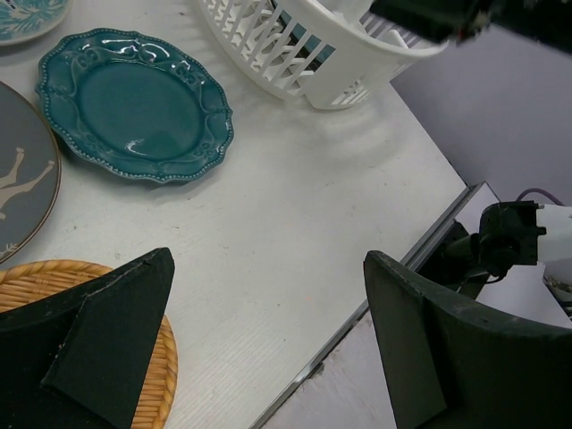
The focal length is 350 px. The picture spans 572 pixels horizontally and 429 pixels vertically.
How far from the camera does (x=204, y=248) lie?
37.5cm

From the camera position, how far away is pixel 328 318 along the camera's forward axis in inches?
16.42

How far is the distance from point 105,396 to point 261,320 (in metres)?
0.286

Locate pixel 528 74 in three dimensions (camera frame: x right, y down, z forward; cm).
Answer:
(44.8, -25.7, 62.3)

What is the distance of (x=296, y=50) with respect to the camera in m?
0.437

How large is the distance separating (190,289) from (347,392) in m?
0.209

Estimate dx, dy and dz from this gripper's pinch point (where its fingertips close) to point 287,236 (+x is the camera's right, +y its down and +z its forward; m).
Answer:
(0.015, 0.006, 0.286)

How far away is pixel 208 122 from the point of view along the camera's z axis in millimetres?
429

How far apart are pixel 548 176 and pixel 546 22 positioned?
50.1 centimetres

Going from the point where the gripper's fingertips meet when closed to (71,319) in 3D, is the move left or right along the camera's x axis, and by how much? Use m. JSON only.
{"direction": "left", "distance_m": 0.042}

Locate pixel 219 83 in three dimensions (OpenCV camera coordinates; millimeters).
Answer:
(-82, -185, 483)

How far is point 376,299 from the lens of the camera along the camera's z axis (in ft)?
0.427

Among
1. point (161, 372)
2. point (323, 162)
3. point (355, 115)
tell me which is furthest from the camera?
point (355, 115)

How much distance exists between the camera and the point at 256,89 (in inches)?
20.30

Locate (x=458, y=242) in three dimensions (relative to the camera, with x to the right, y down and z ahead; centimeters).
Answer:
(27.7, 3.8, 54.1)

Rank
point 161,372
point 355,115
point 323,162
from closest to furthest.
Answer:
point 161,372 < point 323,162 < point 355,115

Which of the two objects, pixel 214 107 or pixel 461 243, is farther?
pixel 461 243

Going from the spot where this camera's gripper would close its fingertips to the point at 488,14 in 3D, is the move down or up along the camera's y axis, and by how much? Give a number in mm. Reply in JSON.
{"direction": "up", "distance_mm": 181}

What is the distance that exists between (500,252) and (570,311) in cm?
42.8

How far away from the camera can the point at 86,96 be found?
36.9cm

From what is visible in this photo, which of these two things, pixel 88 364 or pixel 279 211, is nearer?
pixel 88 364

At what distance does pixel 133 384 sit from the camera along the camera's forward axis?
0.112 metres

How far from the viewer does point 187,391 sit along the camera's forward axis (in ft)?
1.018

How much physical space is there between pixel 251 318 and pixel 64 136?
25.4 centimetres

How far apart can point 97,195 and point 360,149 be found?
0.407m

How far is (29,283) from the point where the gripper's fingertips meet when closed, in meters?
0.225

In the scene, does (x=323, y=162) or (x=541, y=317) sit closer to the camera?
(x=323, y=162)
